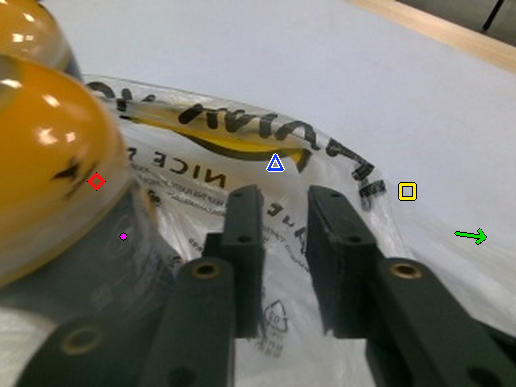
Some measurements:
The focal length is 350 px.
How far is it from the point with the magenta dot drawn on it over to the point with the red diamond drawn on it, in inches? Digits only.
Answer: 0.9
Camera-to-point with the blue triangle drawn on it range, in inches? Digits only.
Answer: 8.3
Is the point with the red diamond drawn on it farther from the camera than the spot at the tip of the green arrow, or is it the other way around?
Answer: spot at the tip of the green arrow
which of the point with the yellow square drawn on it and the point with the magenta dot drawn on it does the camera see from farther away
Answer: point with the yellow square drawn on it
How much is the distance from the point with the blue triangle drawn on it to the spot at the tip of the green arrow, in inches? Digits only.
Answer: 4.8
